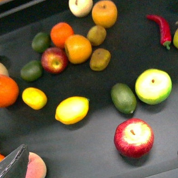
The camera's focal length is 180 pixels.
Along the gripper's pointing direction, the yellow oval lemon at <72, 110> lies ahead of the fingertips by 313 mm.
With respect to the gripper tips, the lateral displacement of the yellow oval lemon at <72, 110> is 44 mm to the left.
